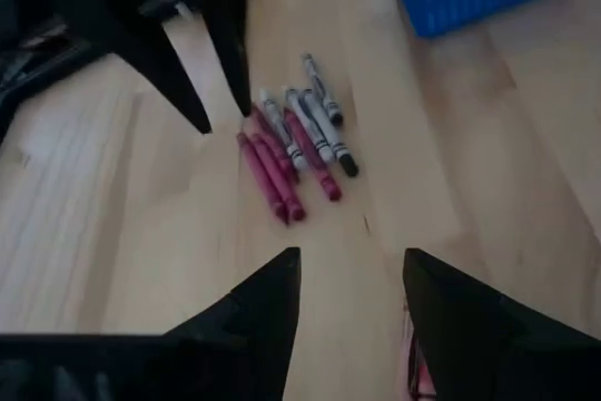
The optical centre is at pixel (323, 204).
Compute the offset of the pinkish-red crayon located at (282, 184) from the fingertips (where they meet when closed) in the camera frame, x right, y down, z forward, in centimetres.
(-3.6, -3.1, 11.9)

